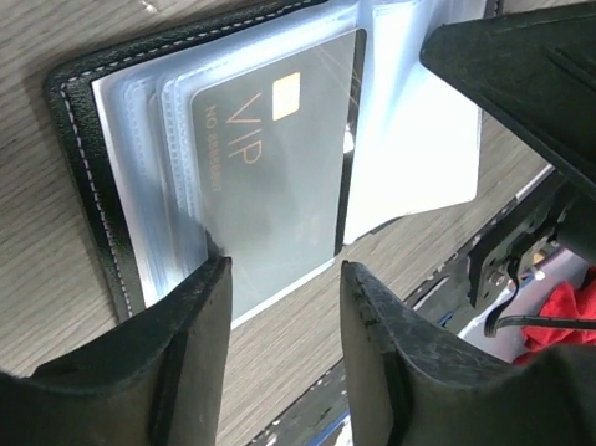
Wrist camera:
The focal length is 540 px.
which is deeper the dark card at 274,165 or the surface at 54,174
dark card at 274,165
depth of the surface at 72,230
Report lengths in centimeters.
12.8
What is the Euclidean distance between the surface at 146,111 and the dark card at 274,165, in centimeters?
4.2
